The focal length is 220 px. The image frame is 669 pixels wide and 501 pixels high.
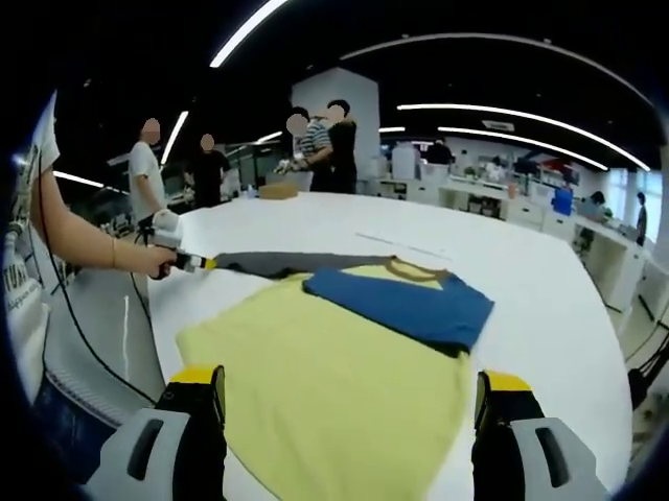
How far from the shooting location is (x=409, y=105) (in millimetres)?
3753

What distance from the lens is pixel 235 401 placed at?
18.4cm

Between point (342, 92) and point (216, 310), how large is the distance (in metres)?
3.214

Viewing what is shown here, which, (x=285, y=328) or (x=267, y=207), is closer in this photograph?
(x=285, y=328)

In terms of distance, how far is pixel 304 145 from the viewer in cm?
162.6

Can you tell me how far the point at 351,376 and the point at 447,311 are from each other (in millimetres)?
176

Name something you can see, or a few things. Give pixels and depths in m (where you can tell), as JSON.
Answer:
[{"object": "yellow garment", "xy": [324, 386], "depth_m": 0.209}, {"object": "table", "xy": [544, 313]}, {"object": "cardboard box", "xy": [277, 191], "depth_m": 1.337}, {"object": "blue sleeve", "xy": [402, 303], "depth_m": 0.331}]

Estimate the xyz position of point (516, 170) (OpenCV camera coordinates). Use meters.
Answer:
(4.367, -2.501, 3.989)

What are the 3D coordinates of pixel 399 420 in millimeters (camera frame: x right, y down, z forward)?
(51, 142, 168)

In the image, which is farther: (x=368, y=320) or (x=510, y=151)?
(x=510, y=151)

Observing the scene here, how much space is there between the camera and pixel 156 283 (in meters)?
0.414

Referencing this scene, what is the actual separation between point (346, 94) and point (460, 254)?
10.132 ft

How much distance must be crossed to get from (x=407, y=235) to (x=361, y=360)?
0.467 meters

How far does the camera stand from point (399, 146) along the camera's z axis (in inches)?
89.40

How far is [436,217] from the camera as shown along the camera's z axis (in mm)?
823

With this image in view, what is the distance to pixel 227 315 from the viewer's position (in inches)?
12.40

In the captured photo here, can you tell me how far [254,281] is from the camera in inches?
16.35

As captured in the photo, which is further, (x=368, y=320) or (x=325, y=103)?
(x=325, y=103)
